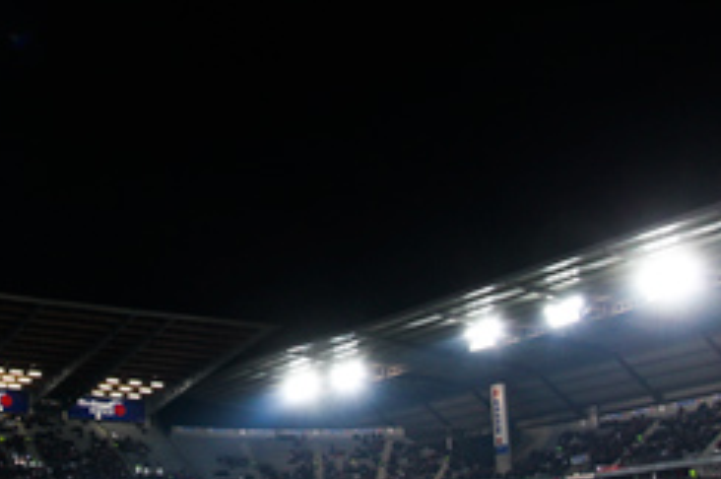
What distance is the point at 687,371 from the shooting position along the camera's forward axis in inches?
2620

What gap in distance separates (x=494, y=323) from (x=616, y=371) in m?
11.7

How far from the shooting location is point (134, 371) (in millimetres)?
73581

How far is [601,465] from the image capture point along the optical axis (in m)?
67.9

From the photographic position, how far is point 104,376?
243ft

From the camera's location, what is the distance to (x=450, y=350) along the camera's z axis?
223ft

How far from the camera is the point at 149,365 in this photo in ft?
238

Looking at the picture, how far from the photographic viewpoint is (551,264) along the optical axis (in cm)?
5153

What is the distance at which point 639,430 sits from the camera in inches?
2715

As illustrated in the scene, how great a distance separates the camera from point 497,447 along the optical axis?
238ft

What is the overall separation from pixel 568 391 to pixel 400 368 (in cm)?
1071

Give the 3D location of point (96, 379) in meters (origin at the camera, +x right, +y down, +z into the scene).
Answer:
(-19.01, 10.17, 74.47)

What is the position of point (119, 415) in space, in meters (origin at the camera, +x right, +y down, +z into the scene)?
(-18.01, 13.21, 77.75)

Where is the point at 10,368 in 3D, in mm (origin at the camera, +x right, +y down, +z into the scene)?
(-23898, 8895, 69827)
